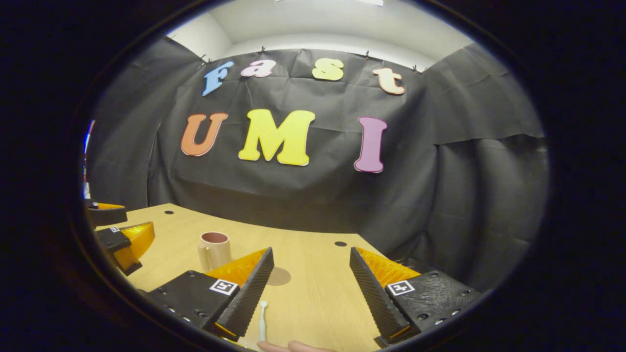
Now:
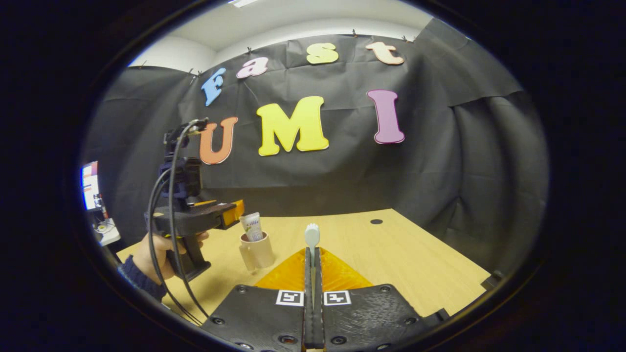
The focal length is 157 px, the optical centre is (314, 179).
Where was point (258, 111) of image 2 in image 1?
[249, 114]
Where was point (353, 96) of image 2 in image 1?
[344, 118]
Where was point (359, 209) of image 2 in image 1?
[325, 229]
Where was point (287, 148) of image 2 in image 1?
[267, 157]
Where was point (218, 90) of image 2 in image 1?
[219, 82]
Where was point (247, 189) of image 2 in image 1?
[218, 189]
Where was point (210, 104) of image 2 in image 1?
[206, 95]
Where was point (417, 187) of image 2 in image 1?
[385, 216]
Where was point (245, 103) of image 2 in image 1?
[239, 102]
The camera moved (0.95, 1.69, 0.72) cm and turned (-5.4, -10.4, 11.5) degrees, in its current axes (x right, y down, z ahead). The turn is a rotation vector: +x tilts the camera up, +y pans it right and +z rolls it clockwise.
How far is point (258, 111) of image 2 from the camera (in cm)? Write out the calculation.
In image 1: (249, 114)
Lens distortion: too large to triangulate
Depth by eye: about 75.9 cm
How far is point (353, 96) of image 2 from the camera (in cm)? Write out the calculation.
In image 1: (344, 118)
Lens distortion: too large to triangulate
Depth by eye: about 66.6 cm
